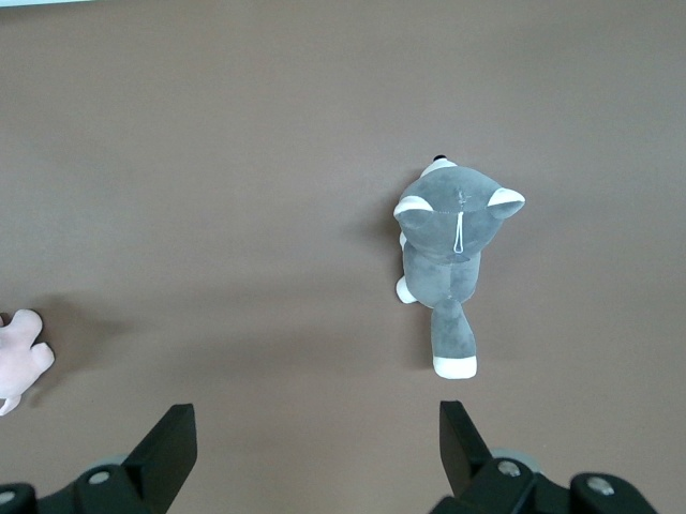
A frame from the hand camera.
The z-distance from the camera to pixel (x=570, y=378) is 61.4 centimetres.
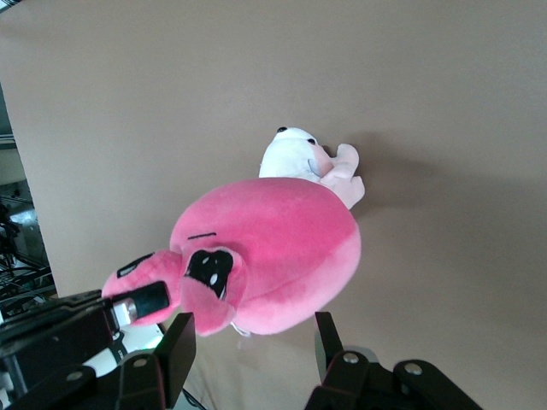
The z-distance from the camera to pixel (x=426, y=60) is 44.5 centimetres.
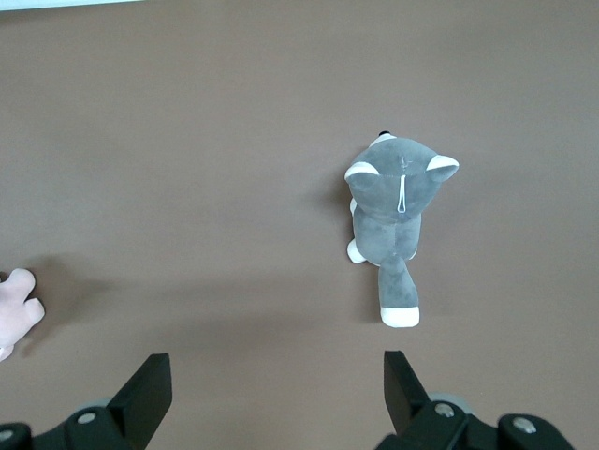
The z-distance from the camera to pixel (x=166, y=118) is 60.0 centimetres.
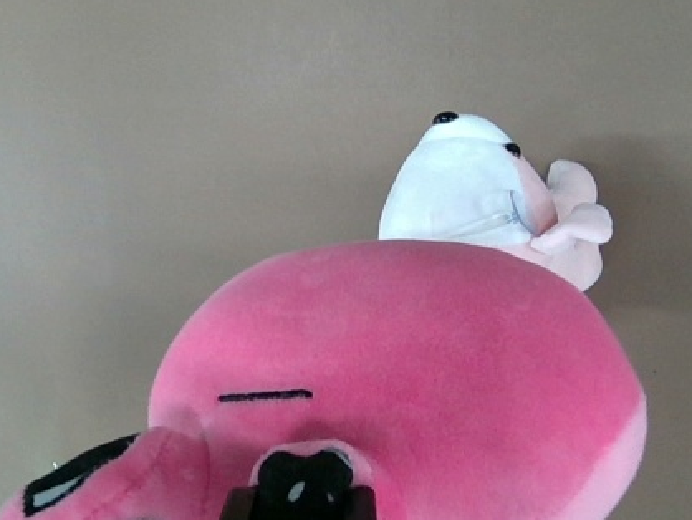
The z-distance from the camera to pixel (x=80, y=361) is 88.2 centimetres.
